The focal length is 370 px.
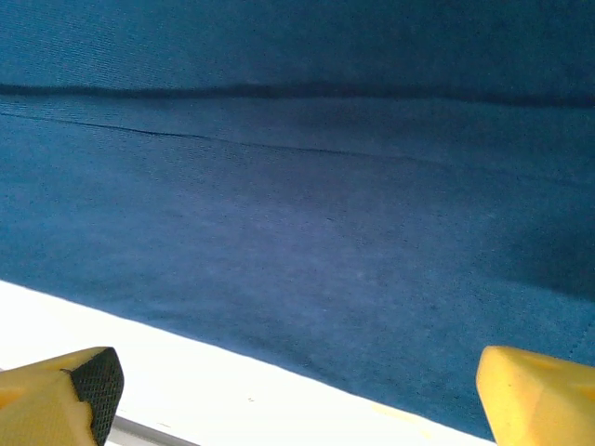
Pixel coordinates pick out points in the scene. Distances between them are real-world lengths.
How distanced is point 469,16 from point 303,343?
0.408 feet

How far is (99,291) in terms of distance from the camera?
173 mm

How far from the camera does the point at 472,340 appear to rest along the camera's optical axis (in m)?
0.126

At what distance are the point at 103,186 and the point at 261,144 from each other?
0.071 metres

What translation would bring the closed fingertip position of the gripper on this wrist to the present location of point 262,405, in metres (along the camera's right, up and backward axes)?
(-0.018, -0.054, -0.088)

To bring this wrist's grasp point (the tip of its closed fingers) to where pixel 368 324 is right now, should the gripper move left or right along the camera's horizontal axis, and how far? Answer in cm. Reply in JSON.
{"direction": "right", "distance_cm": 2.6}

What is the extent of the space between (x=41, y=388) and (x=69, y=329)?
0.515 feet

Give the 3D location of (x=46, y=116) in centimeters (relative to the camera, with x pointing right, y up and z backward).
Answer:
(-9.4, 4.1, -13.4)

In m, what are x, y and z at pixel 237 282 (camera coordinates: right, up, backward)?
(-0.024, -0.023, -0.148)

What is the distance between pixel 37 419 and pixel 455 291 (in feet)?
0.376

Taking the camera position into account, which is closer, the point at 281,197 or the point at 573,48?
the point at 573,48

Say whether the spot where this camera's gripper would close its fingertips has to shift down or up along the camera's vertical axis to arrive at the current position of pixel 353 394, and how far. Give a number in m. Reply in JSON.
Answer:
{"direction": "down", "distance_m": 0.037}

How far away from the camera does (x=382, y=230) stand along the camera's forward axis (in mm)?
119

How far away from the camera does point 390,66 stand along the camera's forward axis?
0.097 metres

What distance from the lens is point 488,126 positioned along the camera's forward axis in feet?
0.312

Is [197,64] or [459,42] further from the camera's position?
[197,64]

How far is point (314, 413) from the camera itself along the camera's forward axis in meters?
0.172

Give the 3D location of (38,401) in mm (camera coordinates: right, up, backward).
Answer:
(-48, -32, -67)

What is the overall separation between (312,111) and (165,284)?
100 millimetres

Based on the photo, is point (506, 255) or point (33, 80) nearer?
point (506, 255)

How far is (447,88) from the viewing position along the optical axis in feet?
0.312

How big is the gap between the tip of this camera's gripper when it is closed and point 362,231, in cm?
4.9

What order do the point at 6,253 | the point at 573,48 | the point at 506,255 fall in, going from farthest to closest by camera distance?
the point at 6,253, the point at 506,255, the point at 573,48

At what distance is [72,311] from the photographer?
194 mm

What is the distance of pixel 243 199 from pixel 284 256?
0.026 meters

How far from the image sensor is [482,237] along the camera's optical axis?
4.31 inches

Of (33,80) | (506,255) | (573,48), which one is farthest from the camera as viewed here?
(33,80)
